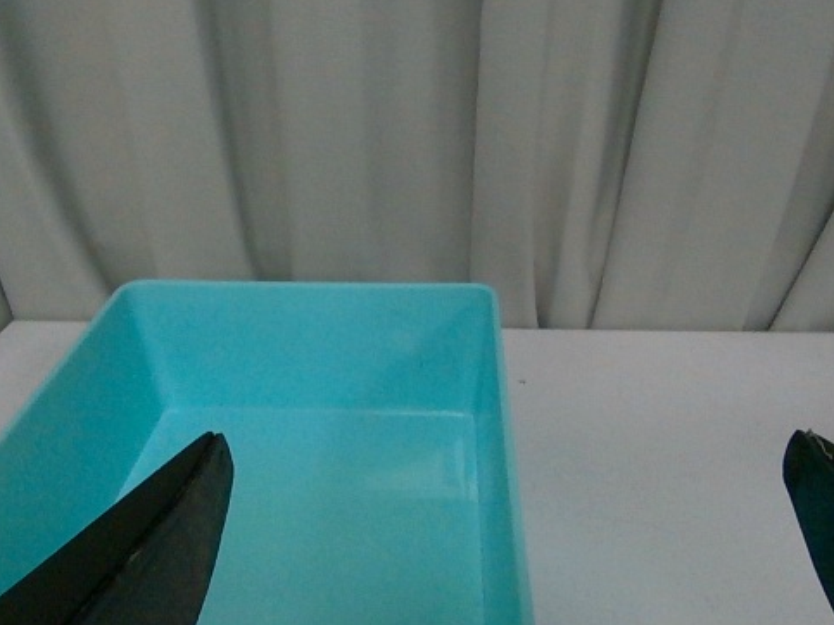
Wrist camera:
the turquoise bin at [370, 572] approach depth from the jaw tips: 17 cm
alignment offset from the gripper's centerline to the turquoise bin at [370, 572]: Left 4 cm, down 25 cm
